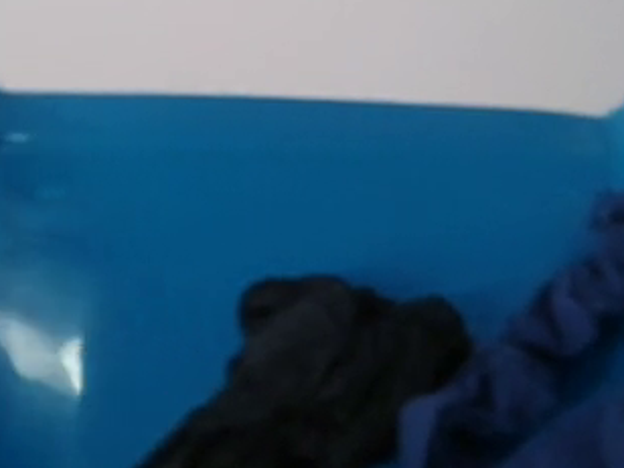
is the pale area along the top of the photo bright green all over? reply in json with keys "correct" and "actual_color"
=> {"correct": false, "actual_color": "pale greyish white"}
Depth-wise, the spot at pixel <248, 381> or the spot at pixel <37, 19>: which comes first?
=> the spot at pixel <248, 381>
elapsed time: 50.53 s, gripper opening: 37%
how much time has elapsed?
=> 50.53 s
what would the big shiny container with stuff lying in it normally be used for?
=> it's normally used for holding or carrying things.
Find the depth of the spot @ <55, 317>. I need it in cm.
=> 15.6 centimetres
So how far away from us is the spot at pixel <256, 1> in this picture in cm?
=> 50.9 centimetres
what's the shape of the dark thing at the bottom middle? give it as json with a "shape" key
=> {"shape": "irregular crumpled lump"}
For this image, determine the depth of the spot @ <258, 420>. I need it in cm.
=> 14.3 centimetres
